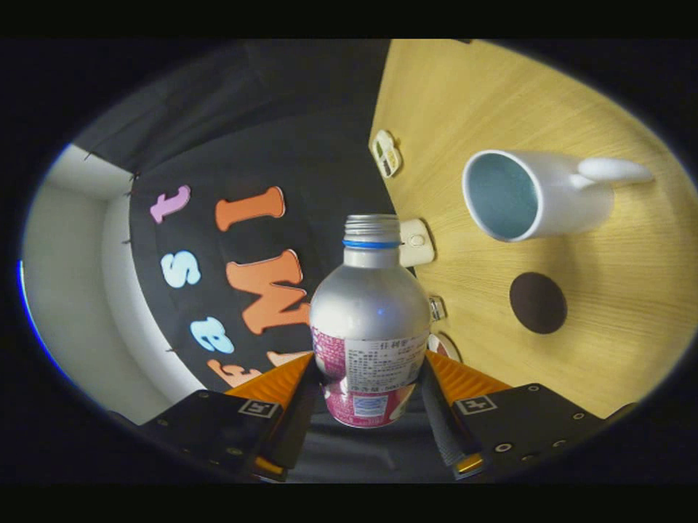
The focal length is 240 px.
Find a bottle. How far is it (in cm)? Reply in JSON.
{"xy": [370, 320], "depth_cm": 9.9}
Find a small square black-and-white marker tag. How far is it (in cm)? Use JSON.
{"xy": [475, 404], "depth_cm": 7.0}
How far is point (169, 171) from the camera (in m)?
0.659
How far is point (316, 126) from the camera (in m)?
0.674
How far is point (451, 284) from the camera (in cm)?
48.3
